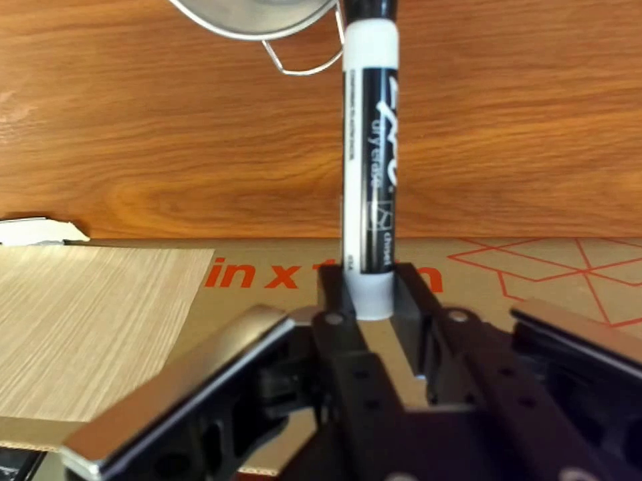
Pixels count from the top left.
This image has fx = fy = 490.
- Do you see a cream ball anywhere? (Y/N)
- N
- Where in the image do you see the marker, and how far from the camera (in cm)?
- [370, 167], 15.5 cm
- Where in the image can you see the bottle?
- I can't tell, because I don't see any bottle.
- Depth reading at the spot at pixel [79, 268]? Report lengths in cm.
- 36.1 cm
